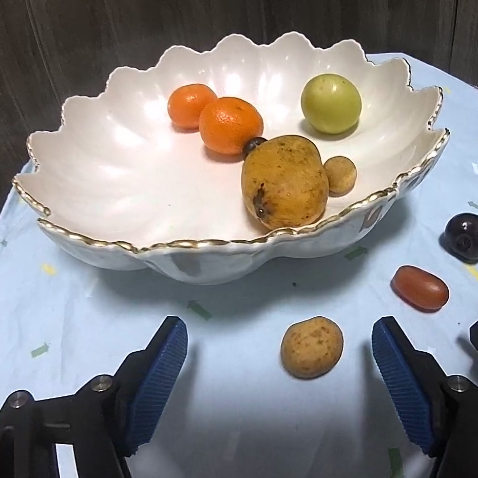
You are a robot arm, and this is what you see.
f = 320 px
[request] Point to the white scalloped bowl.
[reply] (88, 177)
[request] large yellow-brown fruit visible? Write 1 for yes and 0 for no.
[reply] 1
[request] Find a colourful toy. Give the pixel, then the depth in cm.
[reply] Colourful toy not visible
